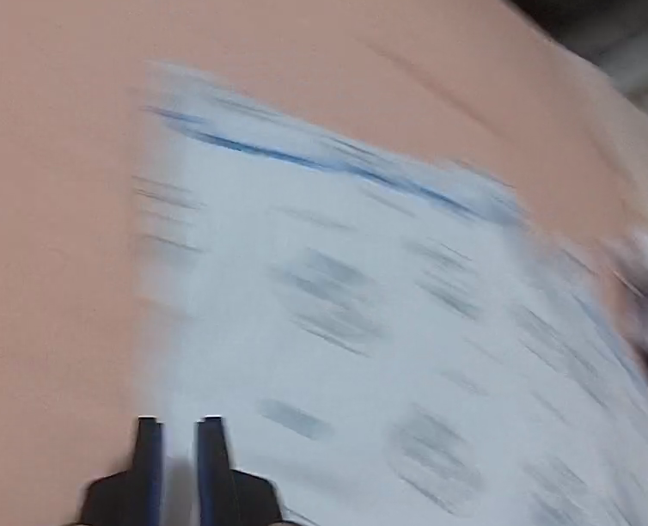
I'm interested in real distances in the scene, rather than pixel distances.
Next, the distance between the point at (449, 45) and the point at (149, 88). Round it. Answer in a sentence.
Between the point at (449, 45) and the point at (149, 88), the distance is 0.43 m.

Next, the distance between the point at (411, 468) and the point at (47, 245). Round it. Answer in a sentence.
Between the point at (411, 468) and the point at (47, 245), the distance is 0.15 m.

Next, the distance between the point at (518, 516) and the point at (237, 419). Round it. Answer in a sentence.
Between the point at (518, 516) and the point at (237, 419), the distance is 0.15 m.

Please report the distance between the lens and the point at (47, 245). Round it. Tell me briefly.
The depth at the point at (47, 245) is 0.15 m.

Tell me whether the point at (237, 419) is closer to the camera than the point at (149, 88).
yes

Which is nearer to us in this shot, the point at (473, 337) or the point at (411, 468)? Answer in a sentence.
Depth-wise, of the point at (473, 337) and the point at (411, 468), the nearer is the point at (411, 468).

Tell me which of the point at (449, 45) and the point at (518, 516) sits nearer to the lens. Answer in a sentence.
In the depth comparison of the point at (449, 45) and the point at (518, 516), the closer one is the point at (518, 516).

